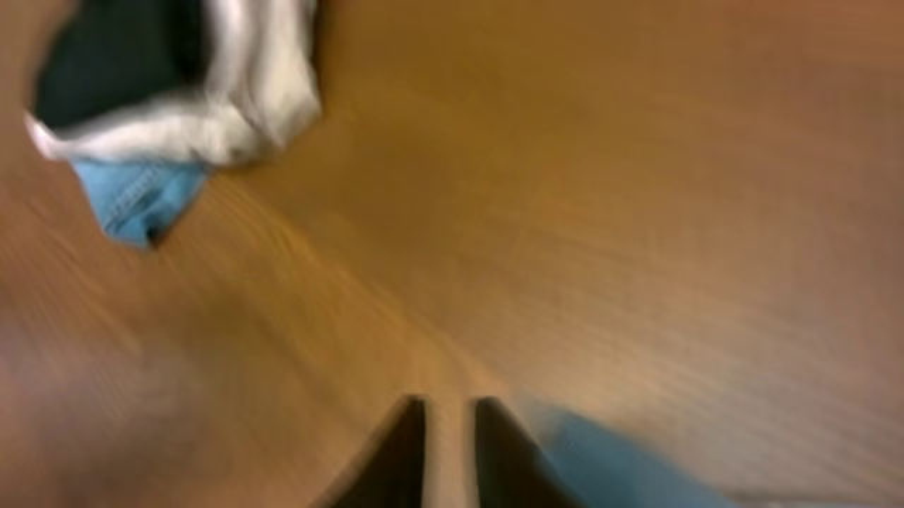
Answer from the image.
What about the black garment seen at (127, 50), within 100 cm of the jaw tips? yep
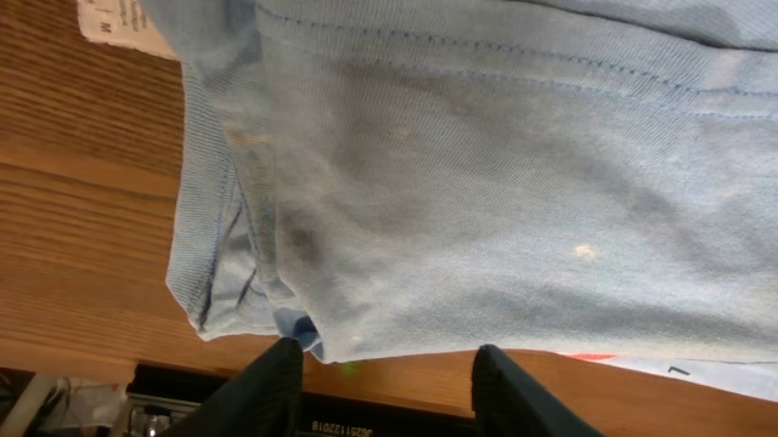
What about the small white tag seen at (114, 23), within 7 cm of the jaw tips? nope
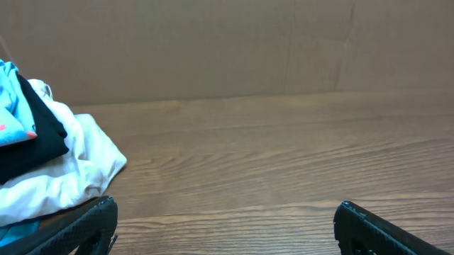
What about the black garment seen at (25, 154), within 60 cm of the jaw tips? yep
